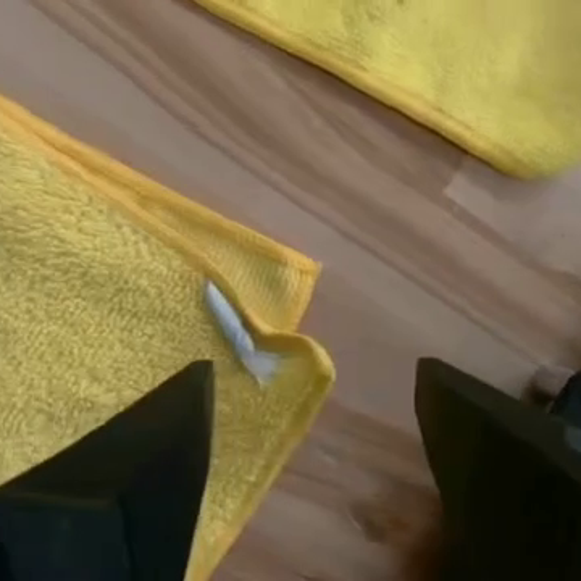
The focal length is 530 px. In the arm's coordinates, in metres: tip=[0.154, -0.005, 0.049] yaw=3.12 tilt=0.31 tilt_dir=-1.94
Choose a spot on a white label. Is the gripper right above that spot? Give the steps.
White label: pixel (236, 330)
Spot straight below the gripper: (278, 336)
Error right in the image: about -0.013 m
Error up in the image: about 0.002 m
Image right, in the arm's axes = (cos(yaw), sin(yaw)) = (cos(3.12), sin(3.12)) = (-1.000, 0.022)
Image up, in the arm's axes = (-sin(yaw), cos(yaw)) = (-0.022, -1.000)
Move = error right * image right + error up * image up = -0.013 * (-1.000, 0.022) + 0.002 * (-0.022, -1.000) = (0.013, -0.002) m
New position = tip + move = (0.154, -0.005) + (0.013, -0.002) = (0.167, -0.007) m
Length of the move = sqrt(0.013^2 + (-0.002)^2) = 0.013 m
Lined up (within 0.02 m)? 0.013 < 0.02, so yes
